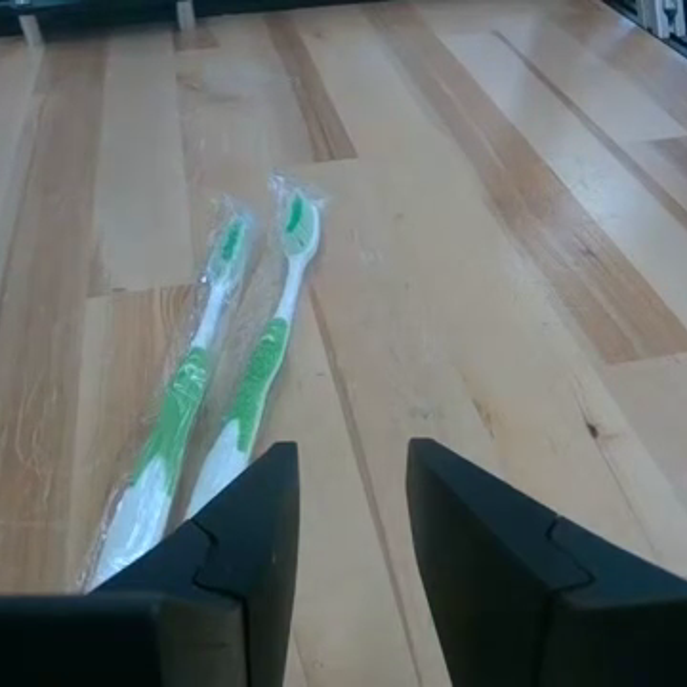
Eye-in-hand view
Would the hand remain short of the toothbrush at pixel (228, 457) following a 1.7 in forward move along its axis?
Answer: Yes.
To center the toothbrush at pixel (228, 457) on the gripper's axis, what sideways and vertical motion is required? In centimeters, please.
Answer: It's 3.2 cm to the left and 3.6 cm down.
